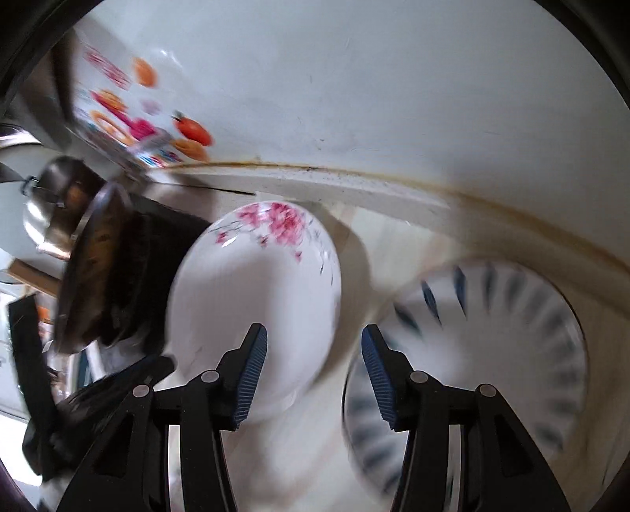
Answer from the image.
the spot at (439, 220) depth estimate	161 millimetres.
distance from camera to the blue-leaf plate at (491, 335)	137 millimetres.
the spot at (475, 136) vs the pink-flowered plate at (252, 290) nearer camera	The spot at (475, 136).
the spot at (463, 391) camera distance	68 millimetres.
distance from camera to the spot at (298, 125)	151 millimetres.
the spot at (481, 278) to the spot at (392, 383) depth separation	79 millimetres.
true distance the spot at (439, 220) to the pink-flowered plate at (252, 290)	185 millimetres.
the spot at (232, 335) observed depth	235 millimetres.
